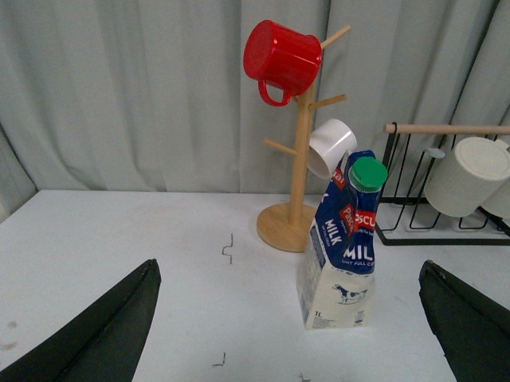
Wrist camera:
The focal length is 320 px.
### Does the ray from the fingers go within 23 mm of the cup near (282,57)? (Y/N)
N

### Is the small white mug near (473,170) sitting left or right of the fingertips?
right

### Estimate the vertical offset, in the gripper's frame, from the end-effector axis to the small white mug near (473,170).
10.7 cm down

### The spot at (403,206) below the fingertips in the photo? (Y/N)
N

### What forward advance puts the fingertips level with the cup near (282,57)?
30.1 cm

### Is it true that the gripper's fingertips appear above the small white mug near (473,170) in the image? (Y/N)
N

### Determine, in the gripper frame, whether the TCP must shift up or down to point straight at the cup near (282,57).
up

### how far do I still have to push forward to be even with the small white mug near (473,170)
29.2 cm

